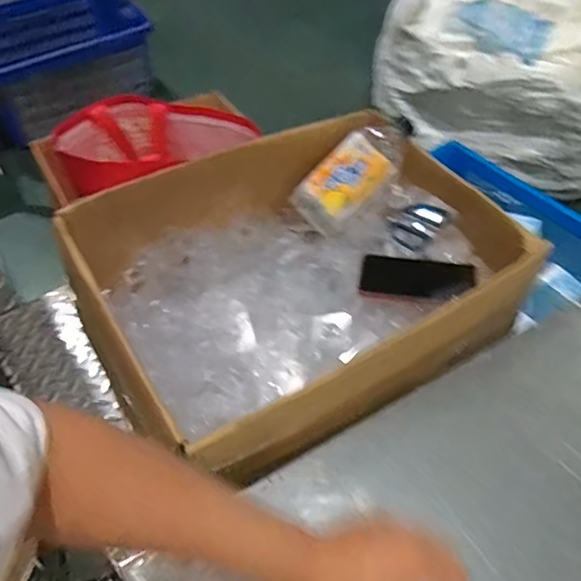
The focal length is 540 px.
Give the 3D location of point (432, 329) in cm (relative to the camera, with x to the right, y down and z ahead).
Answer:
(16.2, 4.5, 61.6)

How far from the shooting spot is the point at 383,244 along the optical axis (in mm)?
822

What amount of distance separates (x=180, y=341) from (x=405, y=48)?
1.753m

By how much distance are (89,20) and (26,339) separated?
1.586 metres

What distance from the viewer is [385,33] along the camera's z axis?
216.5 cm

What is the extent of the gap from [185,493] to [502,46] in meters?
2.126

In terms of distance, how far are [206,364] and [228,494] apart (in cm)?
37.2

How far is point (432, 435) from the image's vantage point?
61.3 cm

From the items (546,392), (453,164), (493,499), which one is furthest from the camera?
(453,164)

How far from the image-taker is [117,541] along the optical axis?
32.7 centimetres

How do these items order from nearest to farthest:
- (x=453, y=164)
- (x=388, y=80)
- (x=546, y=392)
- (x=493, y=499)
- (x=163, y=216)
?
(x=493, y=499)
(x=546, y=392)
(x=163, y=216)
(x=453, y=164)
(x=388, y=80)

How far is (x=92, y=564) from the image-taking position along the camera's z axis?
1.170 meters

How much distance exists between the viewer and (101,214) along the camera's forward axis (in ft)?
2.331

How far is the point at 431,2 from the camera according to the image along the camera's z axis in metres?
2.231

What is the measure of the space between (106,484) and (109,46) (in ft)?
6.576

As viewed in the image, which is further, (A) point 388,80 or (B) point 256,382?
(A) point 388,80

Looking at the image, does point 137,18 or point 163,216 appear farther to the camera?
point 137,18

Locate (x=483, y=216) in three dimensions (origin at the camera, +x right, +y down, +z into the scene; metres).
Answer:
(0.295, -0.112, 0.823)

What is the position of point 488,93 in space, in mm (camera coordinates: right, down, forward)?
(652, -646, 1770)

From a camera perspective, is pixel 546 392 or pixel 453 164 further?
pixel 453 164

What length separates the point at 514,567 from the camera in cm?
54.1

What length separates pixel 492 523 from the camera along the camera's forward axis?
22.31 inches

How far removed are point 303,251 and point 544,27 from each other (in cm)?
164.3
